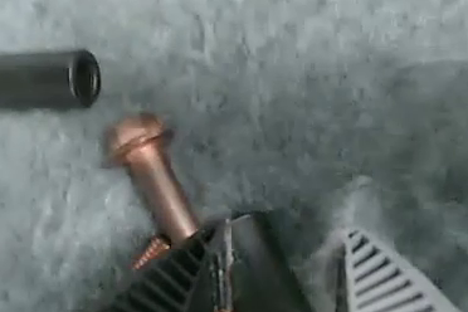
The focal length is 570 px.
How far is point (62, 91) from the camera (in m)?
0.165
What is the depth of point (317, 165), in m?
0.158
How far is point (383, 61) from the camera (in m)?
0.158
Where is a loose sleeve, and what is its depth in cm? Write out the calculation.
Location: (39, 79)
Opposite edges: (35, 52), (38, 109)
Span in the image = sqrt((38 - 35)^2 + (109 - 52)^2) = 57 px
Actual span: about 1.7 cm
Distance = focal length * actual span / span in the image = 570 * 1.7 / 57 = 17.0 cm
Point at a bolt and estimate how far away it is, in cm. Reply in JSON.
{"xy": [155, 183], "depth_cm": 16.1}
